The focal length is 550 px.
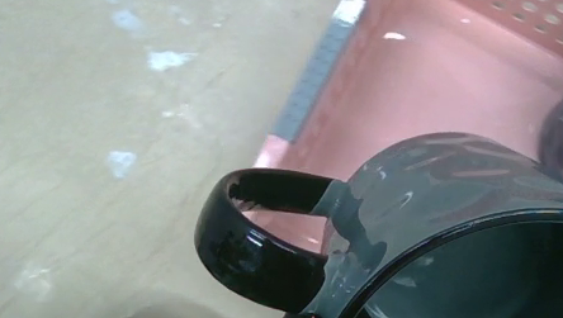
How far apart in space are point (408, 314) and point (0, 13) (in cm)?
32.5

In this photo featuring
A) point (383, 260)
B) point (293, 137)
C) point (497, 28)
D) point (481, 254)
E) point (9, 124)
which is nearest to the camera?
point (383, 260)

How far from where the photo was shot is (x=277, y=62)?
354mm

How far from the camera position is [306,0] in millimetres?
356

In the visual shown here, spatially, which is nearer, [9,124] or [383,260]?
[383,260]

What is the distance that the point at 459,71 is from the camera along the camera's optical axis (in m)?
0.342

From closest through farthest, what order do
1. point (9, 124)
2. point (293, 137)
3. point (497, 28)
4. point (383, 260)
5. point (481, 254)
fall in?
point (383, 260) → point (481, 254) → point (293, 137) → point (497, 28) → point (9, 124)

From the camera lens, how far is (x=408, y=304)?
18.4 centimetres

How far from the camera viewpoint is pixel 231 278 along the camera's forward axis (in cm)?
11.9

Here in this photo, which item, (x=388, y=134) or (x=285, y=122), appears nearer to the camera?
(x=285, y=122)

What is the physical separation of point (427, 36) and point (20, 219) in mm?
282

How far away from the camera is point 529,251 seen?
0.175 meters

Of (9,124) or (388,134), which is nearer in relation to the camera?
(388,134)

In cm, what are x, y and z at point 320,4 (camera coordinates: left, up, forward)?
(-2.6, 10.0, 35.5)

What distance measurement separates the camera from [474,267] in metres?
0.179

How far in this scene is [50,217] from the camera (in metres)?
0.359

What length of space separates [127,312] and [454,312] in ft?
0.758

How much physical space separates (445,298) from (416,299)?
1.0 centimetres

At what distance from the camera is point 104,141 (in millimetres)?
360

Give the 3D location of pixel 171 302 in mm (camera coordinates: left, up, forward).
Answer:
(67, -89, 349)

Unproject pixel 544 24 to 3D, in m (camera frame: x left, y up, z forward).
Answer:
(-0.156, 0.080, 0.313)

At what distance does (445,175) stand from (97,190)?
10.77 inches
